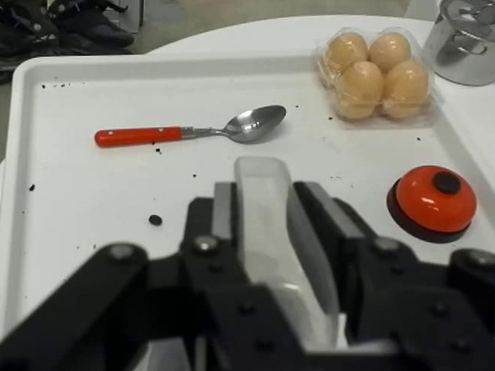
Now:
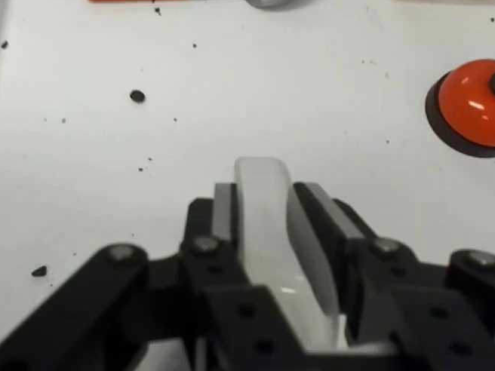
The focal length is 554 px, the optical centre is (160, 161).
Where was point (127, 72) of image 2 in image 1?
[143, 201]
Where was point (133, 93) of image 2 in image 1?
[151, 218]
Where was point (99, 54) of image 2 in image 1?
[116, 189]
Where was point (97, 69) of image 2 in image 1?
[116, 201]
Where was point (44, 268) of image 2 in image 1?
out of view
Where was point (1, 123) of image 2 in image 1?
[38, 253]
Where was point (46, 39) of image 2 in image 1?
[68, 180]
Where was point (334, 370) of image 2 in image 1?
on the gripper
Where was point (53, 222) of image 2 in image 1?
hidden
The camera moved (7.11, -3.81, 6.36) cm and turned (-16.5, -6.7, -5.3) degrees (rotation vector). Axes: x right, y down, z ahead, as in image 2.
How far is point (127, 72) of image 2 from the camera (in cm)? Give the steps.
In image 1: (143, 201)
Lens distortion: small
Without the rotation = (143, 201) rotated by (16.5, 6.7, 5.3) degrees = (212, 41)
Disparity in x = 212 - 127 = 85 px
Pixels from centre = 212 - 160 = 52 px
Depth = (focal length * move right - pixels from centre * move ahead) / disparity = (554 * 7.11 - 52 * 6.36) / 85 = (3938.94 - 330.72) / 85 = 3608.22 / 85 = 42.4 cm
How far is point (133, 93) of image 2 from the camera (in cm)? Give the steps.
In image 1: (151, 218)
Lens distortion: small
Without the rotation = (151, 218) rotated by (16.5, 6.7, 5.3) degrees = (219, 59)
Disparity in x = 219 - 133 = 86 px
Pixels from centre = 219 - 160 = 59 px
Depth = (focal length * move right - pixels from centre * move ahead) / disparity = (554 * 7.11 - 59 * 6.36) / 86 = (3938.94 - 375.24) / 86 = 3563.7 / 86 = 41.4 cm
